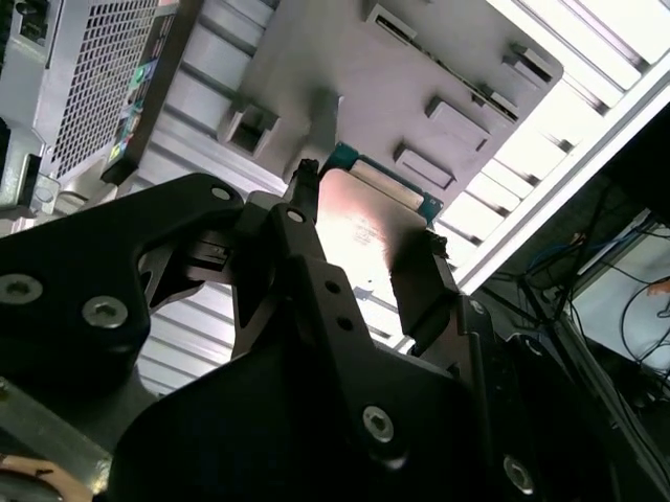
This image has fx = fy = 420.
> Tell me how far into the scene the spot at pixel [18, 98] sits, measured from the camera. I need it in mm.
188
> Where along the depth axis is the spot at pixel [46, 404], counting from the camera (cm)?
5.7
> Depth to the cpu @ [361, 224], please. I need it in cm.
14.9
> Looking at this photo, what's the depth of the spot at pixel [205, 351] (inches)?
20.7
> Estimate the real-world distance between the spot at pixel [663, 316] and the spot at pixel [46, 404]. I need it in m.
1.790
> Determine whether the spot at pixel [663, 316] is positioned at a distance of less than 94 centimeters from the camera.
No
